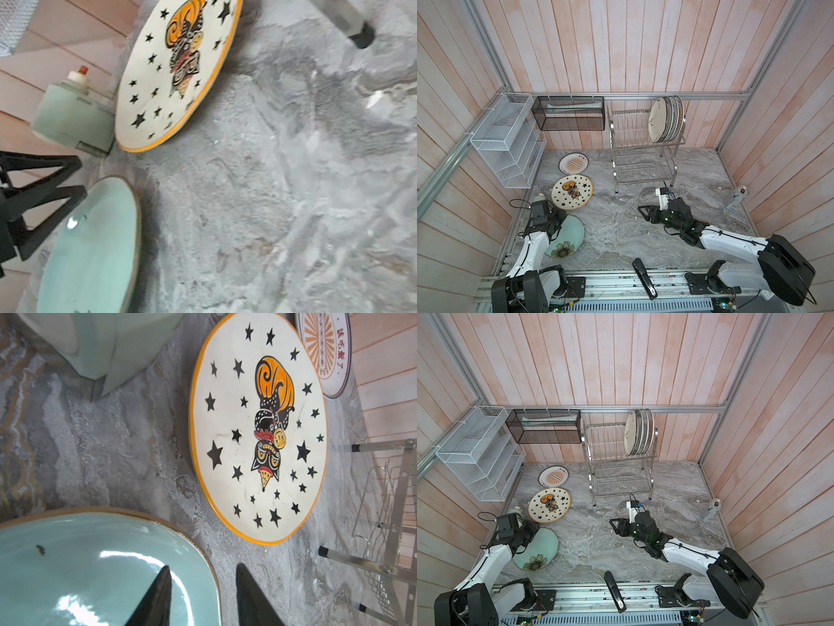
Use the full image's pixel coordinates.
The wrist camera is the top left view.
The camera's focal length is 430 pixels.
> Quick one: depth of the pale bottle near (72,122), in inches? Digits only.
20.9
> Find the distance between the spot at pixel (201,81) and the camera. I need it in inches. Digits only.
16.1
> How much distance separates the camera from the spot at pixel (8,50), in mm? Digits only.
544
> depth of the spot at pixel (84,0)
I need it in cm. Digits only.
69.9
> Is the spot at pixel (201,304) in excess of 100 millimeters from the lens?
Yes.
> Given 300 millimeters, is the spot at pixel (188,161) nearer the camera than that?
No.
